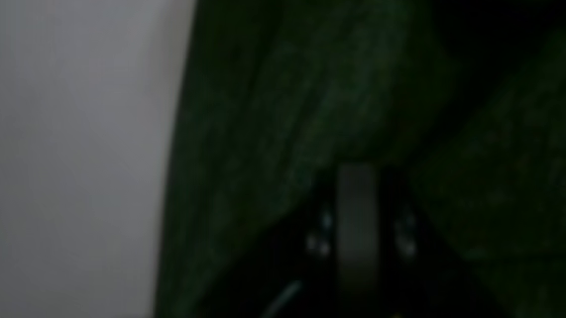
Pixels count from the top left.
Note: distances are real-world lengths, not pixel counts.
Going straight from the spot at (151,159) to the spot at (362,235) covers 50 millimetres.
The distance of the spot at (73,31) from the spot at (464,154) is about 91 millimetres.
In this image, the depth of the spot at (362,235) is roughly 97 millimetres.
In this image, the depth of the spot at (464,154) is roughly 116 millimetres.
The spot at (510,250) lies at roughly 112 millimetres from the camera.
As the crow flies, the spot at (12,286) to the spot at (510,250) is 113 millimetres.
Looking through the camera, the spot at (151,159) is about 121 millimetres away.
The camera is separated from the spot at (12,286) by 129 millimetres.
